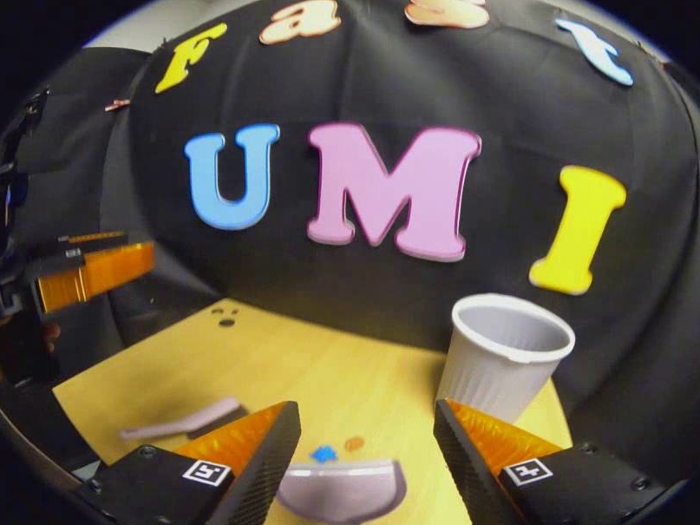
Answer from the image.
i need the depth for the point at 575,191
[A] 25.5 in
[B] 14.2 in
[B] 14.2 in
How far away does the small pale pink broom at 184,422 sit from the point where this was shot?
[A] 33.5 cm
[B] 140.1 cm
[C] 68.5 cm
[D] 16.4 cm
[A] 33.5 cm
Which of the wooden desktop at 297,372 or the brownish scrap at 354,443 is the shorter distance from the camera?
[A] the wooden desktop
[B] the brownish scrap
[B] the brownish scrap
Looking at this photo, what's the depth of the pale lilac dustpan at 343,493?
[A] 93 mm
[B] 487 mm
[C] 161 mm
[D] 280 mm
[D] 280 mm
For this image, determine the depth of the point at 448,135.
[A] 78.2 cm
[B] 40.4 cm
[B] 40.4 cm
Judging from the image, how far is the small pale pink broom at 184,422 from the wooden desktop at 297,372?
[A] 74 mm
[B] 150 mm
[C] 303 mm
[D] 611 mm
[C] 303 mm
